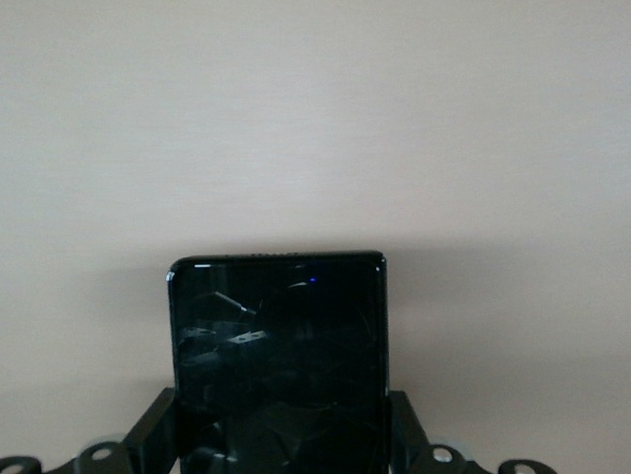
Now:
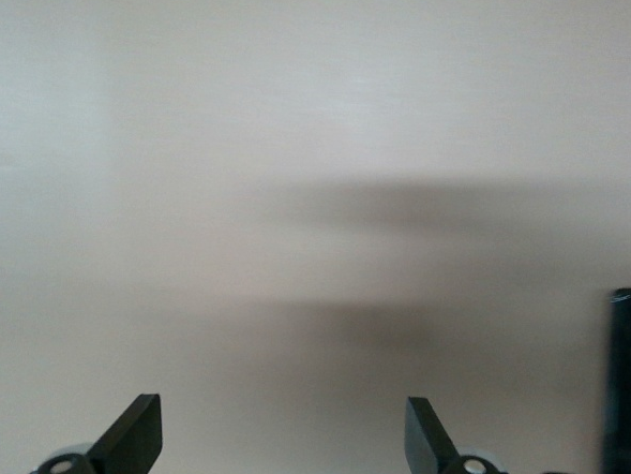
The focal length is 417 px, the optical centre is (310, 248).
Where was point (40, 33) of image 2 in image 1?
out of view
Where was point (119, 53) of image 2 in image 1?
out of view
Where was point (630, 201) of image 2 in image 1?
[619, 115]
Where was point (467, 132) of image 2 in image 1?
[400, 32]
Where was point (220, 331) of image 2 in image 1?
[36, 399]
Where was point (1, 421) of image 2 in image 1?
out of view
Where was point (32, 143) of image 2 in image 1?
out of view
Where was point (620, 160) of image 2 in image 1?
[599, 60]
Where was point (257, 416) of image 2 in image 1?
out of view
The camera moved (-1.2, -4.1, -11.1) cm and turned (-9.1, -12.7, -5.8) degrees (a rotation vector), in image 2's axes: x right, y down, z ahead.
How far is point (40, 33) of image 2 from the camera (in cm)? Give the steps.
Same point in image 1: out of view, so can't triangulate
Depth ≈ 29.8 cm
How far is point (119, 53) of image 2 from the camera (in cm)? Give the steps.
Same point in image 1: out of view, so can't triangulate
Depth ≈ 29.1 cm
